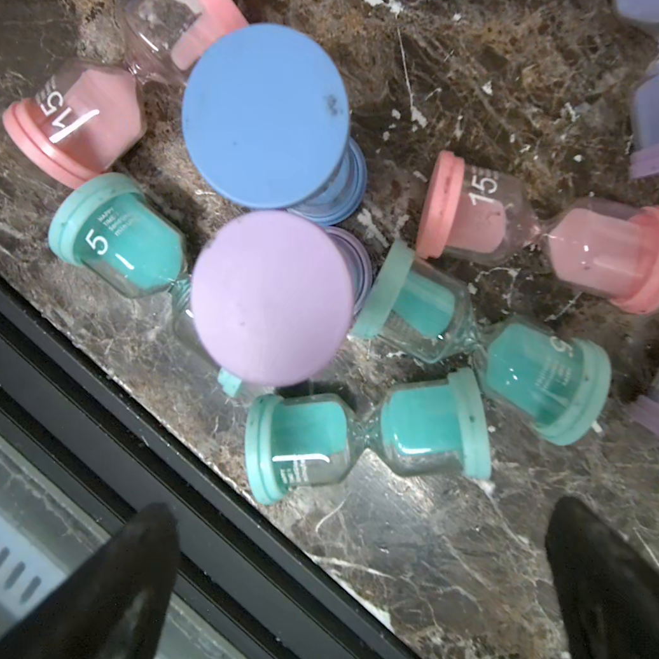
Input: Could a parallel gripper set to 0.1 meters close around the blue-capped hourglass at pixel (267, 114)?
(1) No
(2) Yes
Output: (2)
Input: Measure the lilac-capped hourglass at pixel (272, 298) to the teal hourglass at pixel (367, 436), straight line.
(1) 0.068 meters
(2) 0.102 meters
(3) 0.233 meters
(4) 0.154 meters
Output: (2)
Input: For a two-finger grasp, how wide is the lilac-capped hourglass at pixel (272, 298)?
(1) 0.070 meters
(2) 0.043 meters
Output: (2)
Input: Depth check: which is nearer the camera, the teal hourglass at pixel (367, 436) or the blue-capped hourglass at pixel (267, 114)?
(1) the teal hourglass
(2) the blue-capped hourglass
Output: (2)
